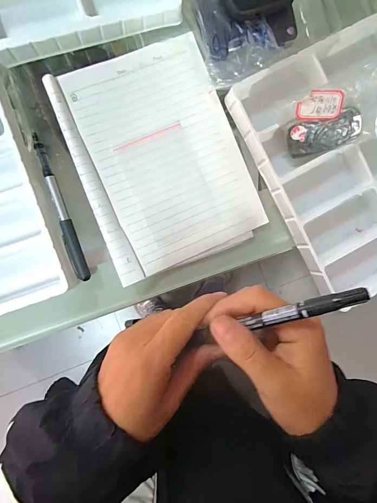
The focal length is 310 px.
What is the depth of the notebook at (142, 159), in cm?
29.3
